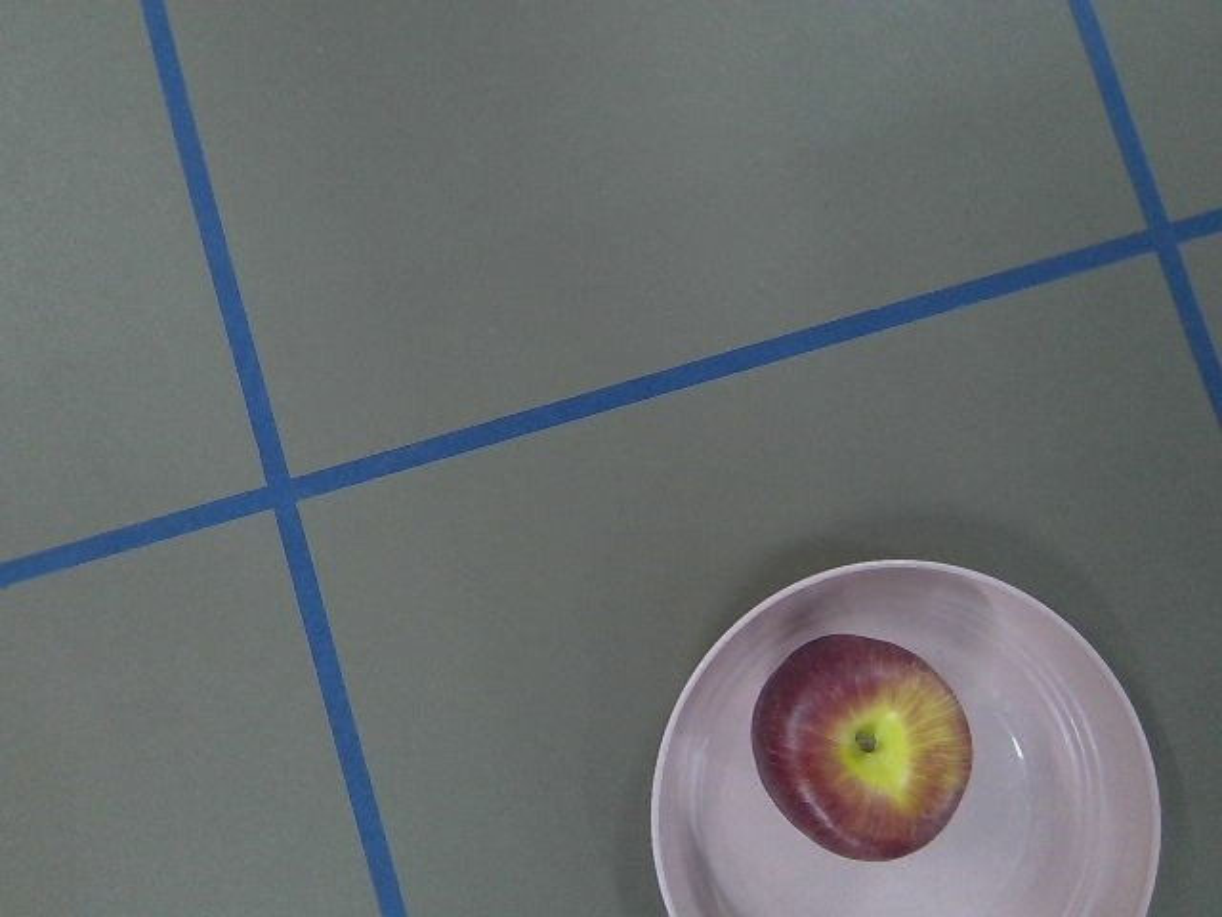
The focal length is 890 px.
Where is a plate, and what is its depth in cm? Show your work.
Location: (1087, 803)
Endpoints: (663, 739), (1144, 739)
Apparent span = 1144 - 663 = 481 px
True span ~ 19.1 cm
Depth = focal length * true span / apparent span = 890 * 19.1 / 481 = 35.3 cm
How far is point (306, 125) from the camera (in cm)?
39.6
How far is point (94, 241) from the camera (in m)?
0.391
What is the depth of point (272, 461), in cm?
38.3
